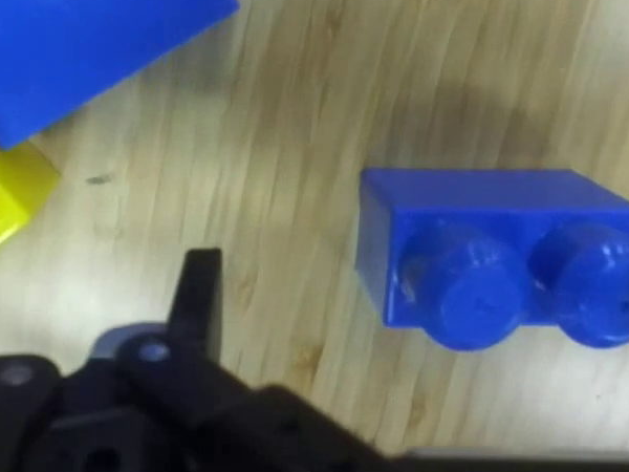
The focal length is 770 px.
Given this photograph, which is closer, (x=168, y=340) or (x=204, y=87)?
(x=168, y=340)

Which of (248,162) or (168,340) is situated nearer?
(168,340)

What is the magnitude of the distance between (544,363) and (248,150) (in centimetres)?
11.4

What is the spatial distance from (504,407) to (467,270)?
0.098m

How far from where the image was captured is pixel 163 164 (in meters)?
0.208

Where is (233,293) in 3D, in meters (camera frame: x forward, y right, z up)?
(0.223, -0.023, -0.016)

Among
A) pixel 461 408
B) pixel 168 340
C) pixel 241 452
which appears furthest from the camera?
pixel 461 408

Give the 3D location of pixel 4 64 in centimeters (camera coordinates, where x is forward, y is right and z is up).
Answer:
(16.4, -6.7, 3.7)

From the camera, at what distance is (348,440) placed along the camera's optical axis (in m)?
0.091

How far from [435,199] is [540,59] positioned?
57 millimetres

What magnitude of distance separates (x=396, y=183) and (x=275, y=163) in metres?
0.035

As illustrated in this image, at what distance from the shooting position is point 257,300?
0.224m

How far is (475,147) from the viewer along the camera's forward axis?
217 millimetres

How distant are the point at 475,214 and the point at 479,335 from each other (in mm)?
29

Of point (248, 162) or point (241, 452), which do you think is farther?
point (248, 162)

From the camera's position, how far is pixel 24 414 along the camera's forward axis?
0.325 feet

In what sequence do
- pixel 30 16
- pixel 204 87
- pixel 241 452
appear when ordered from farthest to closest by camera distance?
pixel 204 87, pixel 30 16, pixel 241 452

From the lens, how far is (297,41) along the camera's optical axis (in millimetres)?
201

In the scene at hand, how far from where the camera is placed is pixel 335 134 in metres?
0.211

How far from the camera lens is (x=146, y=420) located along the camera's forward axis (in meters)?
0.110

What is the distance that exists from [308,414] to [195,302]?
0.146ft

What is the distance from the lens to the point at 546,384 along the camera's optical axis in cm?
24.5

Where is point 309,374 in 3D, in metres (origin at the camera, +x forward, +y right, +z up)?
(0.234, -0.002, -0.042)
